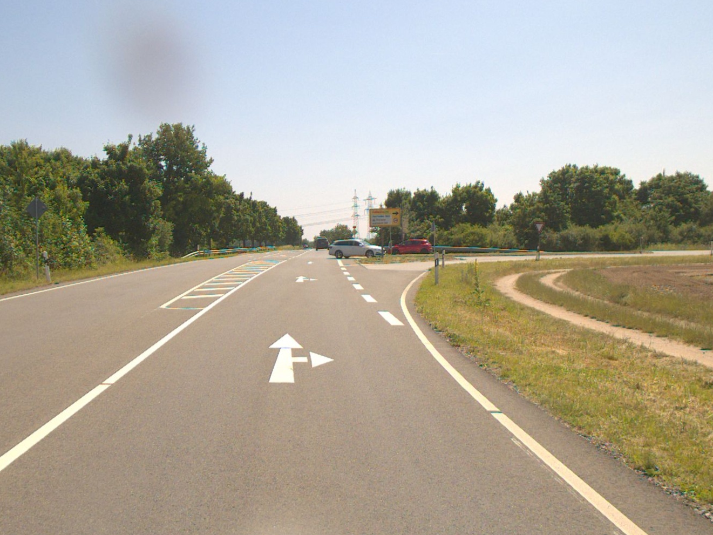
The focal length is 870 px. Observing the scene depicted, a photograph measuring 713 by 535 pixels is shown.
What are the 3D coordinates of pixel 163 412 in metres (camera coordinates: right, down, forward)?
(-1.69, 1.22, 7.60)

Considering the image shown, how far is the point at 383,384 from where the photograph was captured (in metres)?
9.48

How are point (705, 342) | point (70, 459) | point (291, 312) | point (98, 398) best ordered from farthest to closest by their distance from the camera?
point (291, 312) > point (705, 342) > point (98, 398) > point (70, 459)

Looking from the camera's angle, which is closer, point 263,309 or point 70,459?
point 70,459

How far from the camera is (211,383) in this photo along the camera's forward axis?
9.28 m

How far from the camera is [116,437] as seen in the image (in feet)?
21.8

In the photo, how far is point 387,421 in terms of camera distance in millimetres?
7466

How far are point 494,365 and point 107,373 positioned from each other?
4.79m

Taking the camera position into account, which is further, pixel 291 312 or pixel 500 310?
pixel 500 310

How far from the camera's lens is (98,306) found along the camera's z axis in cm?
1905

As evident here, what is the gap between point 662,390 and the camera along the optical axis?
10.1 metres

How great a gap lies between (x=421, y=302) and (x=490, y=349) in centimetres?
861

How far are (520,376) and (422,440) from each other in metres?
3.68

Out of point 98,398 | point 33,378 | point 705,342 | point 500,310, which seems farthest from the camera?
point 500,310

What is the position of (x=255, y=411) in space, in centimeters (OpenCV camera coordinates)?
(-91, 123, 780)

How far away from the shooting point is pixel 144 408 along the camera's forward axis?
790 centimetres

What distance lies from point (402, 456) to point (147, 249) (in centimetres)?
6283

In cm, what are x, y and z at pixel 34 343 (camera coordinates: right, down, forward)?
(-460, 103, 1224)

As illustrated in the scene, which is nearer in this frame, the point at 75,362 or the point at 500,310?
the point at 75,362

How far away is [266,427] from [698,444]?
348 centimetres

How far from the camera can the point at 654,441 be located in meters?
7.19

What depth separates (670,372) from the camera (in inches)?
444

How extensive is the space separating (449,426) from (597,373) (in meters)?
3.88
